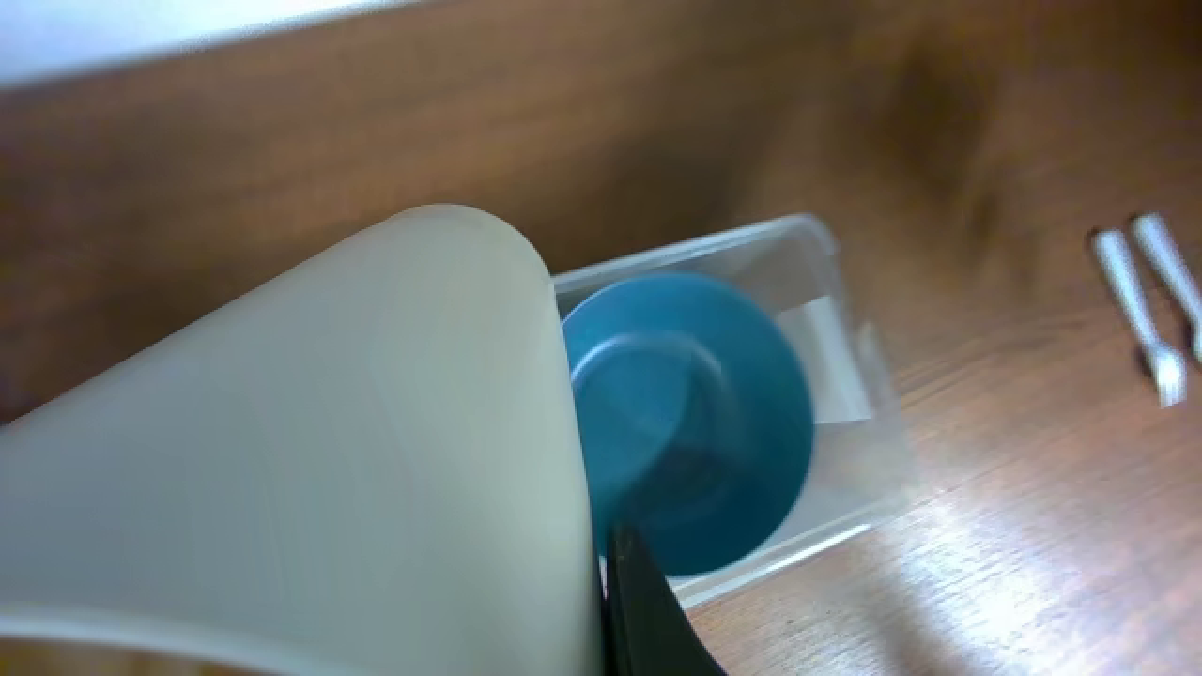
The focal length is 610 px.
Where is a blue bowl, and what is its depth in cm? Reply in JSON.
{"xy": [695, 412], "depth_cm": 40.7}
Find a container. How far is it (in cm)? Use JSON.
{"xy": [774, 256], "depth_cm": 38.7}
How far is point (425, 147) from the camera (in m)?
0.43
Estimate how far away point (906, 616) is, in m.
0.45
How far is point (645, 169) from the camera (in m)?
0.46
